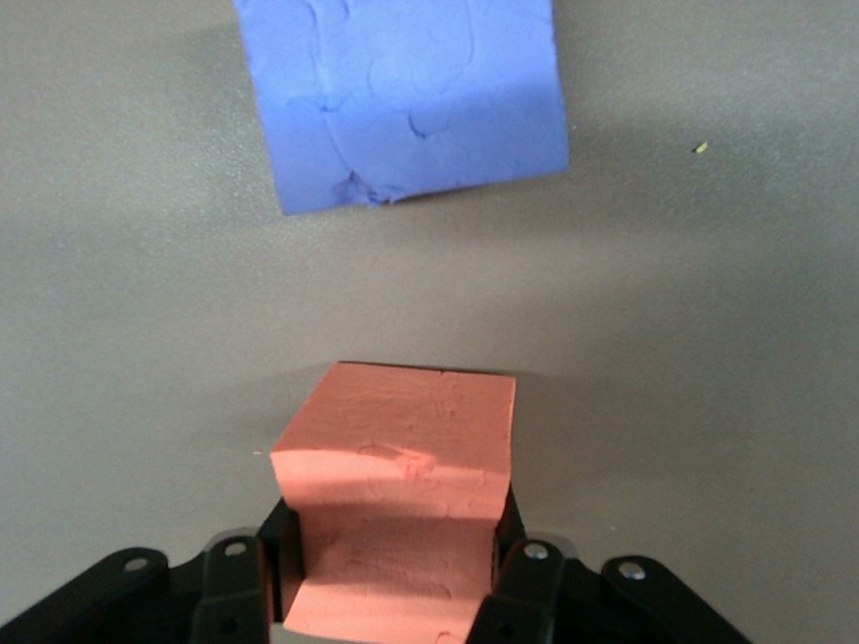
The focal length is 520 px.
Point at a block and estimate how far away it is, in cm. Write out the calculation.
Position in the image: (392, 99)
Edges: (257, 107), (558, 74)
Apparent span = sqrt((558 - 257)^2 + (107 - 74)^2) = 303 px
True span: about 6.0 cm
Depth = focal length * true span / apparent span = 520 * 6.0 / 303 = 10.3 cm
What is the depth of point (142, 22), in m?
0.155
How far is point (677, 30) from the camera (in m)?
0.148
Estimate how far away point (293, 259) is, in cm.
17.3
